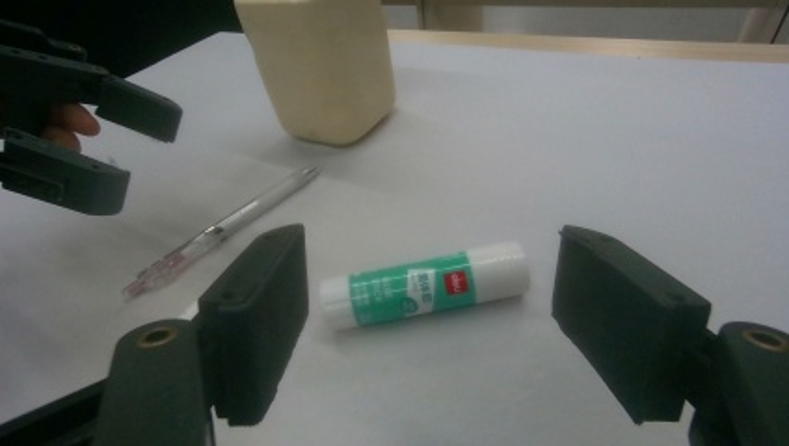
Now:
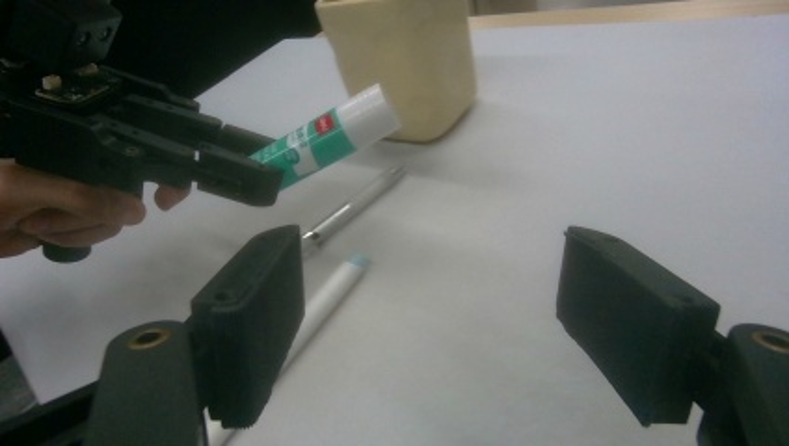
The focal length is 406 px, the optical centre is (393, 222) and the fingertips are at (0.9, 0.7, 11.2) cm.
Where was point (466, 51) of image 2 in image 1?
[385, 61]
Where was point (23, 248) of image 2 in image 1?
out of view
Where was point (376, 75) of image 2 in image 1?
[295, 76]
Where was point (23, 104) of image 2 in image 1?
out of view
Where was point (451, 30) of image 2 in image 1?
[369, 40]
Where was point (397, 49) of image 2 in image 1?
[315, 53]
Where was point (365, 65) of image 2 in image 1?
[284, 66]
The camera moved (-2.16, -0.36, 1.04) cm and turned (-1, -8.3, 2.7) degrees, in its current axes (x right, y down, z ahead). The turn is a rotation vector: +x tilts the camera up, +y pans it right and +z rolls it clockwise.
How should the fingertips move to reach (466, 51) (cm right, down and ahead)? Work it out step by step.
Same point in image 1: (385, 61)
Lens distortion: small
Without the rotation = (385, 61) rotated by (1, 8.3, -2.7) degrees = (436, 51)
Shift in x = 436 - 466 = -30 px
Pixels from centre = 436 - 393 = 43 px
Depth = (focal length * move right - pixels from centre * move ahead) / shift = (406 * (-2.16) - 43 * 1.04) / (-30) = (-876.96 - 44.72) / (-30) = -921.68 / (-30) = 30.7 cm
Right of the camera ~ 5.5 cm
Down from the camera ~ -13.1 cm
Offset = (right, down, depth) - fingertips = (5.5, -13.1, 30.7) - (0.9, 0.7, 11.2) = (4.6, -13.8, 19.5) cm
If I closed now, would that point be between the fingertips? no
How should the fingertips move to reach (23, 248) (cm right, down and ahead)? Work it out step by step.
Same point in image 1: out of view, so can't triangulate
Estimated depth ~ 23.9 cm
Right of the camera ~ -22.1 cm
Down from the camera ~ 1.5 cm
Offset = (right, down, depth) - fingertips = (-22.1, 1.5, 23.9) - (0.9, 0.7, 11.2) = (-23.0, 0.8, 12.7) cm
If I closed now, would that point be between the fingertips? no
